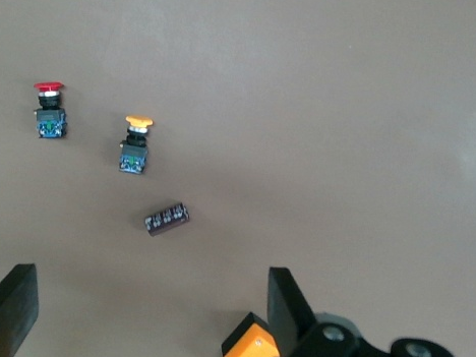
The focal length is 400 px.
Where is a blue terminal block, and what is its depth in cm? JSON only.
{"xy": [133, 147], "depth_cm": 55.9}
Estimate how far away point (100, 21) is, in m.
0.57
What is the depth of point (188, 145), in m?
0.59
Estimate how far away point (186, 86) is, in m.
0.58
